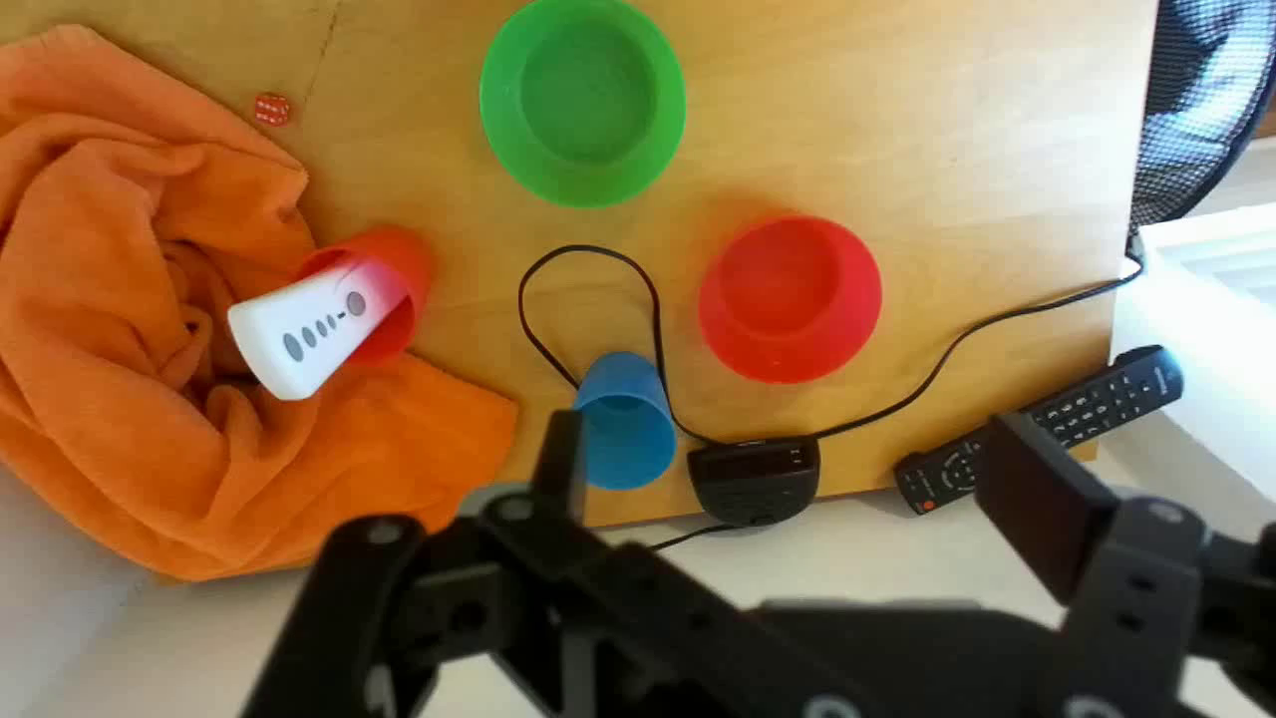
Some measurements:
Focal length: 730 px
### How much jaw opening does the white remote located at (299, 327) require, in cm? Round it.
Around 5 centimetres

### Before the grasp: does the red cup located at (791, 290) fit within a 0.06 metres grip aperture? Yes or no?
No

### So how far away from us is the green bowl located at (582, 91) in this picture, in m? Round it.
Around 0.46 metres

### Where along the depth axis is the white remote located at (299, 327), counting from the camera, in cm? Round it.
Around 40 centimetres

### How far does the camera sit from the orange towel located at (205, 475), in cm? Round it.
Around 47 centimetres

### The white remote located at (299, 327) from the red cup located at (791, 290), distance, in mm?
Around 319 millimetres

